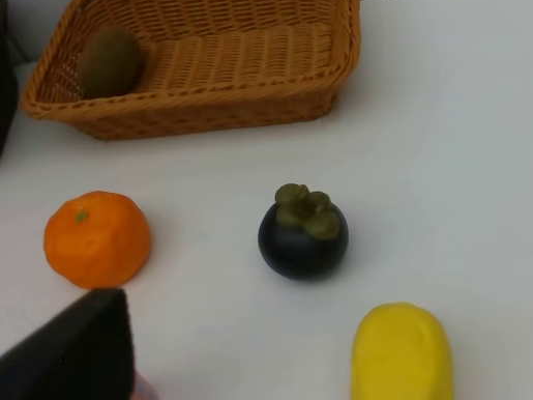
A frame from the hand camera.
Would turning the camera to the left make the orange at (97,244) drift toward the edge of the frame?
no
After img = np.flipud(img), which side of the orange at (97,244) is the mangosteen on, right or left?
right
